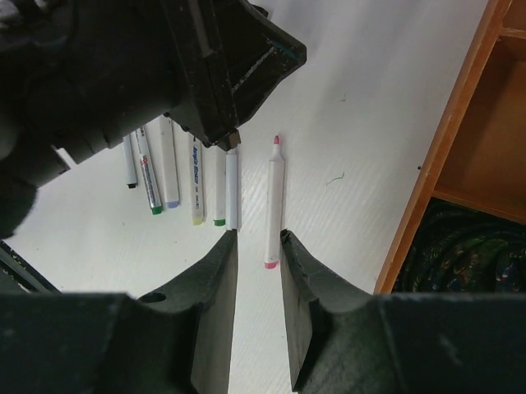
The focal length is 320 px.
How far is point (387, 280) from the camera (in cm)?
19.7
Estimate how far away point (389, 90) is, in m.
0.220
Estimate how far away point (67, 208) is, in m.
0.377
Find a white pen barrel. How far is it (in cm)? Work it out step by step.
Position in the image: (276, 167)
Opposite edges: (271, 268), (277, 161)
Size in pixels = √((277 - 271)² + (268 - 161)²) = 107 px
Actual size ≈ 9.1 cm
Depth = focal length · actual size / size in pixels = 320 · 9.1 / 107 = 27.2 cm
